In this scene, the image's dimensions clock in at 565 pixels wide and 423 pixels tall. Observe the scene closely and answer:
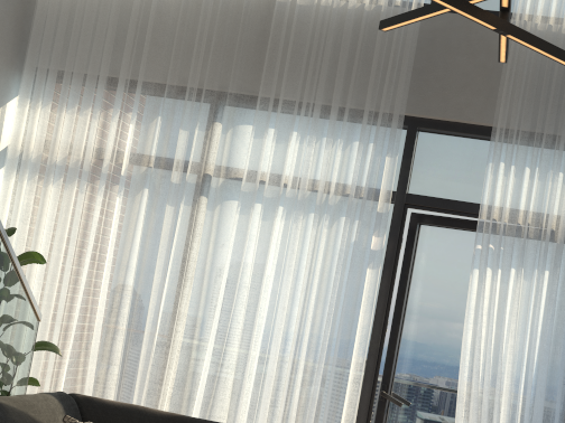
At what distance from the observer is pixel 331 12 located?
19.0 feet

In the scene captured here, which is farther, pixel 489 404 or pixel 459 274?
pixel 459 274

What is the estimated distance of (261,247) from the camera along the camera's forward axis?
218 inches

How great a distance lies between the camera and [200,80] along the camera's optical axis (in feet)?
19.4

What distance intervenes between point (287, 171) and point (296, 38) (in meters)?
0.75

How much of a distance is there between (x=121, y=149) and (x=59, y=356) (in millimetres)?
1280

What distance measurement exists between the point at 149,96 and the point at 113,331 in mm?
1385

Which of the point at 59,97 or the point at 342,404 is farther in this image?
the point at 59,97

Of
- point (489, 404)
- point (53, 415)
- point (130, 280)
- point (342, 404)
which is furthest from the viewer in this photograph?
point (130, 280)

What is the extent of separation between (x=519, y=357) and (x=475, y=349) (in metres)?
0.23

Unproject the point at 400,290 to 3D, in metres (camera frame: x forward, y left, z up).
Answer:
(5.82, -0.70, -0.47)

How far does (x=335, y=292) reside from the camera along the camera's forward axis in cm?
545

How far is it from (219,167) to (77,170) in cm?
86

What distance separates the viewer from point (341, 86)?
562cm

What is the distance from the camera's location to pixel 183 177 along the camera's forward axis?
19.2 ft

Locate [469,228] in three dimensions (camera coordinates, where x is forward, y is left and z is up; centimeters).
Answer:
(573, -108, -10)

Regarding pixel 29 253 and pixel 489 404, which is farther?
pixel 29 253

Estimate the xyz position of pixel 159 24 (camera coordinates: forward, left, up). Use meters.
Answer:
(5.84, 0.71, 1.08)

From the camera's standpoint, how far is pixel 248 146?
5820 millimetres

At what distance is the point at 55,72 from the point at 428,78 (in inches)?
86.3

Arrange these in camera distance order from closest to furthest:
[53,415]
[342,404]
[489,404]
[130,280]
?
[53,415], [489,404], [342,404], [130,280]

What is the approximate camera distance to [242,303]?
568 cm

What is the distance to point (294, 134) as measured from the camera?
5776 mm
